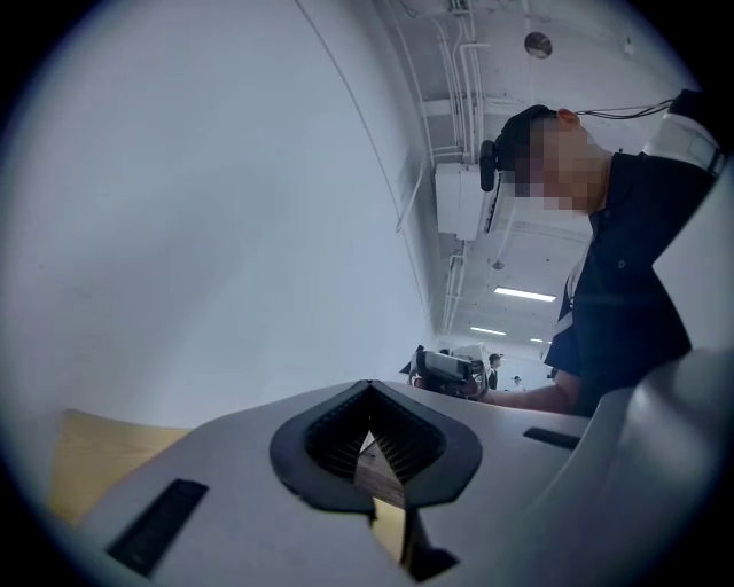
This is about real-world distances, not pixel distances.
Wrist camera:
Question: Now find how far the spot at pixel (x=350, y=201) is from the spot at pixel (x=446, y=194). Use a full sentence.
Answer: The spot at pixel (x=446, y=194) and the spot at pixel (x=350, y=201) are 1.721m apart.

Question: How far is the spot at pixel (x=240, y=257) from where the picture was taken? Use a full sentence.
Answer: The z-distance from the camera to the spot at pixel (x=240, y=257) is 0.359m.

Question: How far back from the lens is the spot at pixel (x=328, y=380)? Use a full sentence.
Answer: The camera is separated from the spot at pixel (x=328, y=380) by 0.689m.

